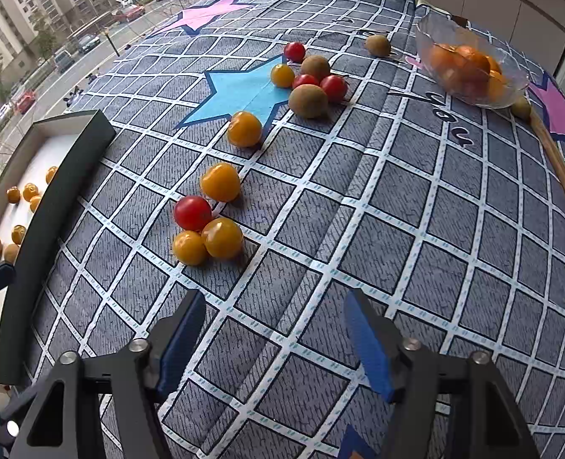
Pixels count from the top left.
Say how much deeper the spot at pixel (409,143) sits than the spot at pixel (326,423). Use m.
My estimate is 0.060 meters.
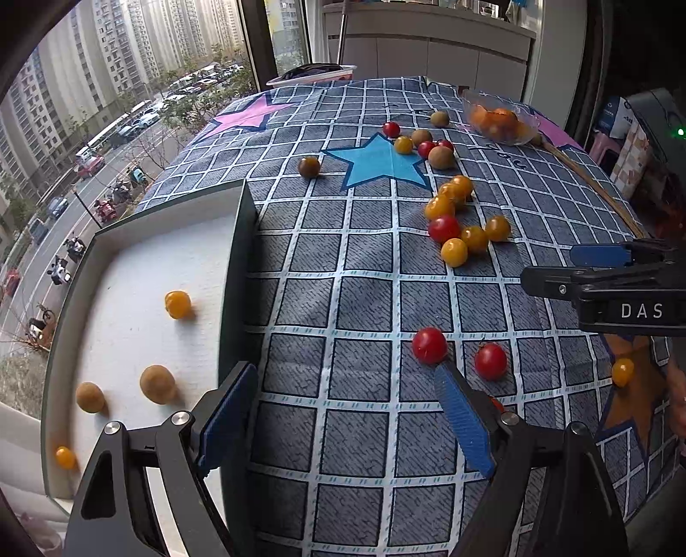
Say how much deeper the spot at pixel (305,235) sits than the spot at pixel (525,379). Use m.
My estimate is 0.074 meters.
